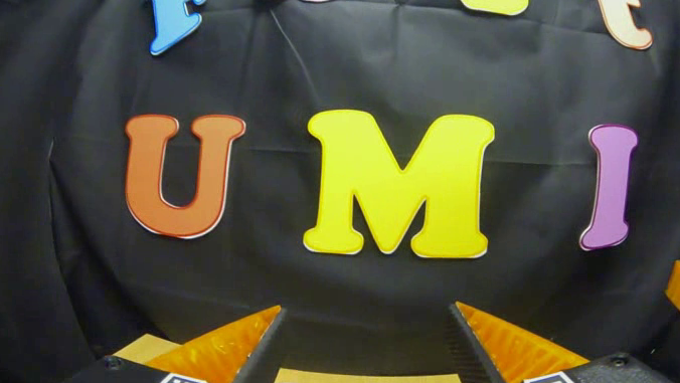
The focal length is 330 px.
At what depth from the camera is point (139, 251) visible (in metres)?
0.585

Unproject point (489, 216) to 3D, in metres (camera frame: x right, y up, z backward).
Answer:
(0.256, -0.053, -0.507)

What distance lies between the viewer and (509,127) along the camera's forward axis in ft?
1.640

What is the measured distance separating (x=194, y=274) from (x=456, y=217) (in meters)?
0.511

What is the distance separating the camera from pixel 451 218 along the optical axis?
51.4cm

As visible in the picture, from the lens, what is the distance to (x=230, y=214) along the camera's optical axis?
563 millimetres

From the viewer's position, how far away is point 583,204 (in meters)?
0.480

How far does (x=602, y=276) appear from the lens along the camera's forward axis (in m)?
0.479

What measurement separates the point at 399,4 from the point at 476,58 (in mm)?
197

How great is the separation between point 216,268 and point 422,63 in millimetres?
579

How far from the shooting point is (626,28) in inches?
17.11

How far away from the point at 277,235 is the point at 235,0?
0.572m

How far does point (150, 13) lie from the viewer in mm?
588

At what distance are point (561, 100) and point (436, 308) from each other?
51.1 centimetres

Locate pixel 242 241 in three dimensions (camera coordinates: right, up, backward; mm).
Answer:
(-179, -105, -561)

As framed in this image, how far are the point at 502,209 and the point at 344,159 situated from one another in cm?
29.3

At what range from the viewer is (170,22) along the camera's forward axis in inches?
22.79

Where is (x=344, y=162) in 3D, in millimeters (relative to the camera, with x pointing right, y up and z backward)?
(7, 55, -531)
